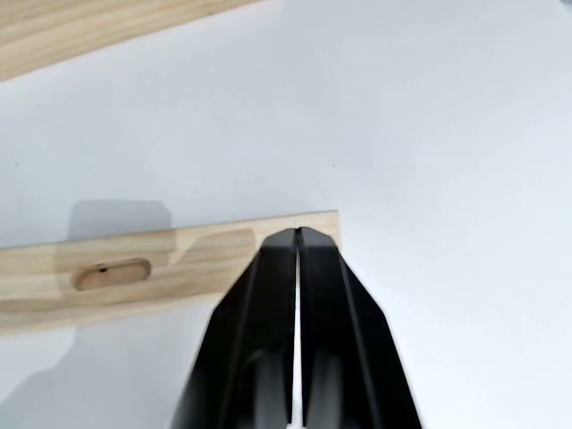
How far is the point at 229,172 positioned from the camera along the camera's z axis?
6.25 inches

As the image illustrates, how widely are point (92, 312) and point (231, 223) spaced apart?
7.9 centimetres

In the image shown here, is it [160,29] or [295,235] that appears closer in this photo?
[295,235]

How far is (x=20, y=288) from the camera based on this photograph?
0.421ft

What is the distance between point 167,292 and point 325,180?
111mm

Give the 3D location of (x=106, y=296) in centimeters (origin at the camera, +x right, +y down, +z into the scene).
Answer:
(-9.1, 3.4, 13.4)

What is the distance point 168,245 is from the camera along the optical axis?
0.141 meters

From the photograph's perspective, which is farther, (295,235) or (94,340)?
(94,340)

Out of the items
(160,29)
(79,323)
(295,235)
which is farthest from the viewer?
(160,29)

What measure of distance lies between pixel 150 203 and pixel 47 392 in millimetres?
101

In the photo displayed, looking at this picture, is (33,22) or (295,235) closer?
(295,235)

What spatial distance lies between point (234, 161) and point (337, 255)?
107 mm

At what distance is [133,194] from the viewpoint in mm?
149

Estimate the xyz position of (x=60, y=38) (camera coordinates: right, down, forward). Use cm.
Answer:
(-13.9, -11.3, 16.0)

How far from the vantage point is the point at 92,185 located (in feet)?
0.483

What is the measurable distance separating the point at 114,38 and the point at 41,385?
199 mm

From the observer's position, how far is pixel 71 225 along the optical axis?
141 millimetres

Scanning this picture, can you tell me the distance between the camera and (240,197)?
0.513 feet

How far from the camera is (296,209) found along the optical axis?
0.162 m

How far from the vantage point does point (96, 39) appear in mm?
167

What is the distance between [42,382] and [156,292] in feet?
0.210

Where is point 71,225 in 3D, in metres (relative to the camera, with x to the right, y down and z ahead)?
(-0.114, 0.000, 0.141)

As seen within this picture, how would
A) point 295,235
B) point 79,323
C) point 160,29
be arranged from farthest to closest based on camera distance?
point 160,29, point 79,323, point 295,235
